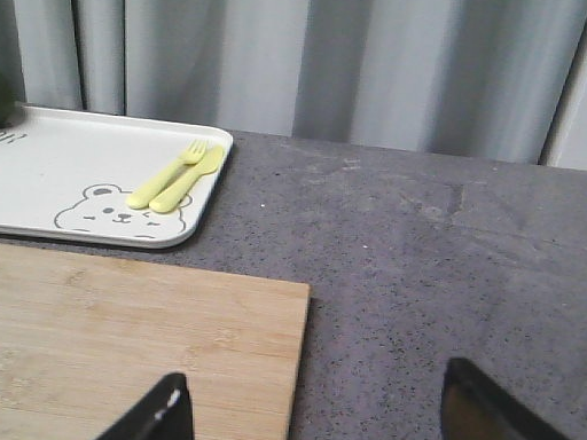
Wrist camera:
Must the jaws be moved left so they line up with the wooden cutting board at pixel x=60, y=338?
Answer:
yes
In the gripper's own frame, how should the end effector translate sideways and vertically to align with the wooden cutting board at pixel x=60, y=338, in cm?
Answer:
16.7 centimetres left and 11.0 centimetres down
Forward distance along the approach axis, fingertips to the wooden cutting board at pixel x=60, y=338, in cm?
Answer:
22.6 centimetres
